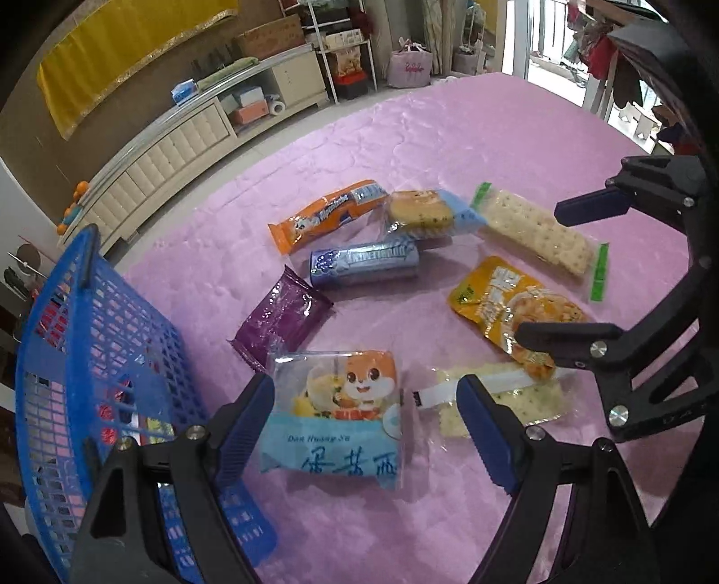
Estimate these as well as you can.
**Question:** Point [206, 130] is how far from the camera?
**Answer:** 100.5 centimetres.

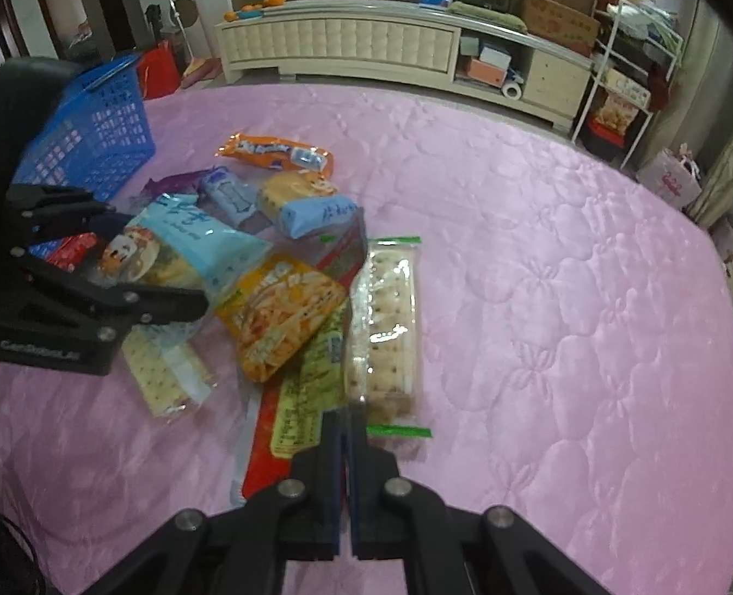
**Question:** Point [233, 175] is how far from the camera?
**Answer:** 25.8 centimetres.

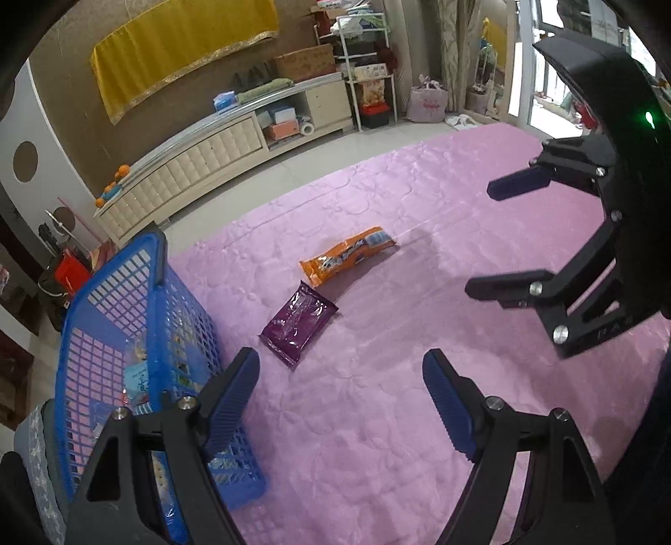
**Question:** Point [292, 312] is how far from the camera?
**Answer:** 26.5 centimetres.

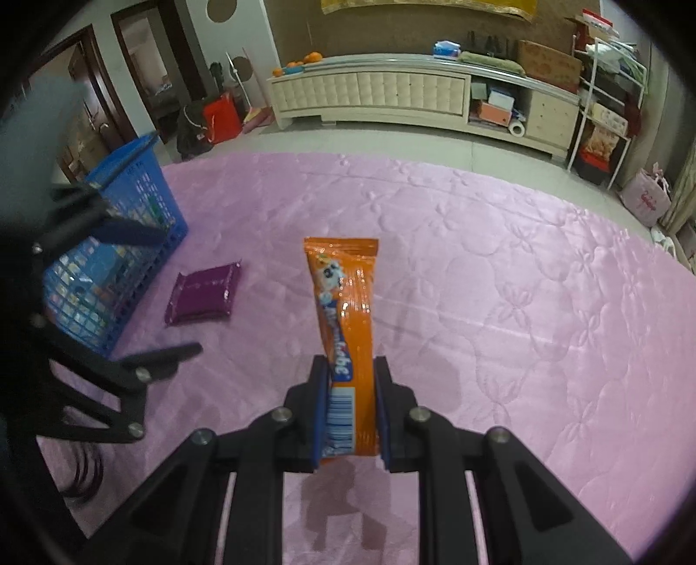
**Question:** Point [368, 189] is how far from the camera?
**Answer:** 26.4 centimetres.

